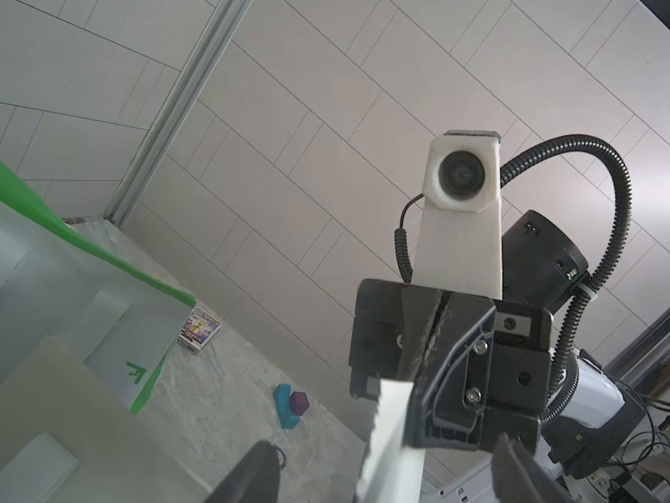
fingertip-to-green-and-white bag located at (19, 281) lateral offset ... left: 31 centimeters
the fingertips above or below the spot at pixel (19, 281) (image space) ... below
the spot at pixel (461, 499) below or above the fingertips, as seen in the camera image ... below
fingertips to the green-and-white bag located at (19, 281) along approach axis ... 19 centimeters
